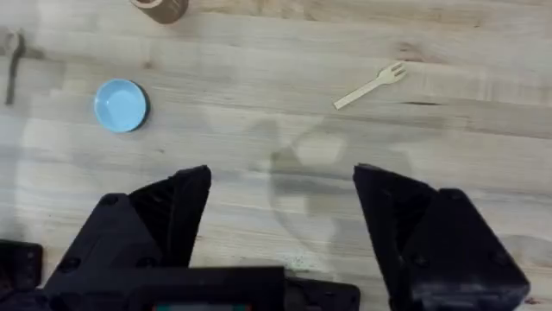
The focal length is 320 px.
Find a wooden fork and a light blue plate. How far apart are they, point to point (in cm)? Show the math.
Wooden fork: at (392, 73), depth ≈ 45.3 cm
Light blue plate: at (119, 102), depth ≈ 47.6 cm
Difference in the image plane ≈ 40.5 cm
Depth difference = 47.6 − 45.3 = 2.3 cm
Straight-line distance = √(difference in the image plane² + depth difference²) = √(40.5² + 2.3²) = 40.6 cm
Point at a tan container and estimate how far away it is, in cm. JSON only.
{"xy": [161, 13], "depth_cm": 43.6}
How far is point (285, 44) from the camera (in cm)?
46.2
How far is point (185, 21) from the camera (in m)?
0.47
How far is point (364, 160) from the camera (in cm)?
46.4
